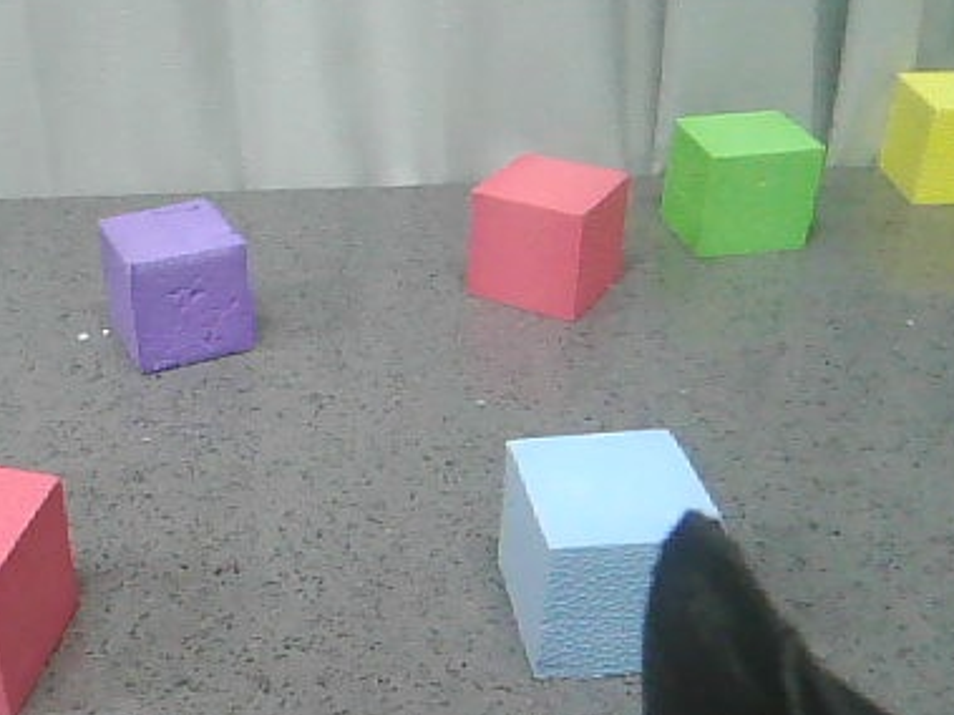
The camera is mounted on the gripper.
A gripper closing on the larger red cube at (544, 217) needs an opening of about 0.079 meters.
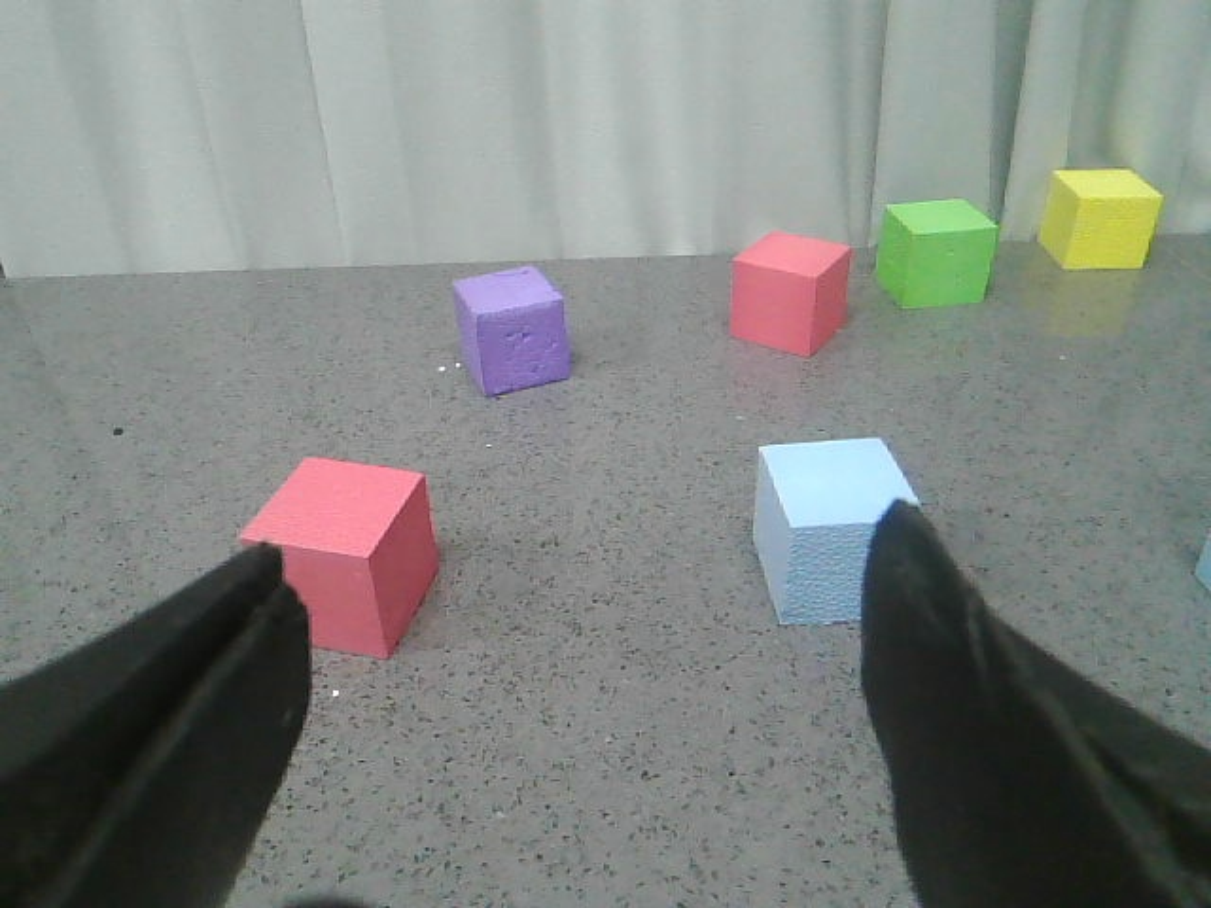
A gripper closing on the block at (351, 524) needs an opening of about 0.095 meters.
